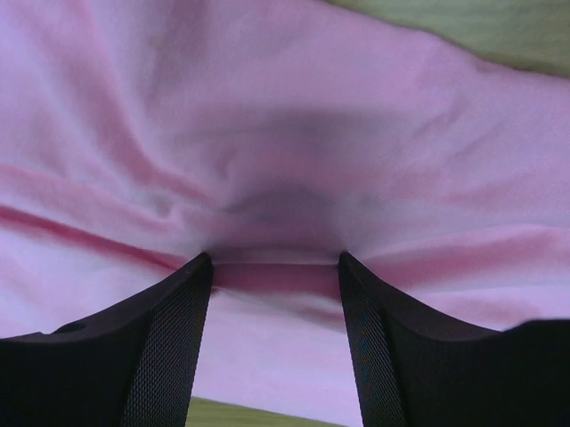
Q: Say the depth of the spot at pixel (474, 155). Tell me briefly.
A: The spot at pixel (474, 155) sits 11.5 centimeters from the camera.
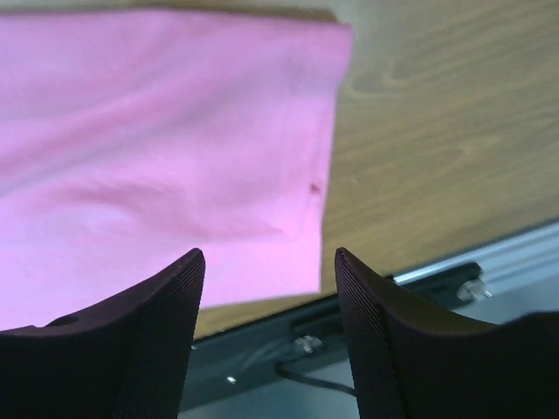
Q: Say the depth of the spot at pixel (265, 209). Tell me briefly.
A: The spot at pixel (265, 209) sits 24.0 centimeters from the camera.
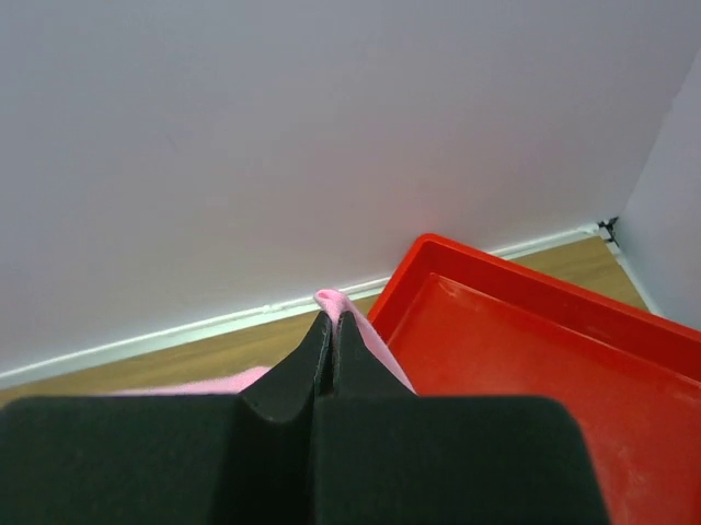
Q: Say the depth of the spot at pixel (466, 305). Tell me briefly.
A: The spot at pixel (466, 305) sits 61.4 centimeters from the camera.
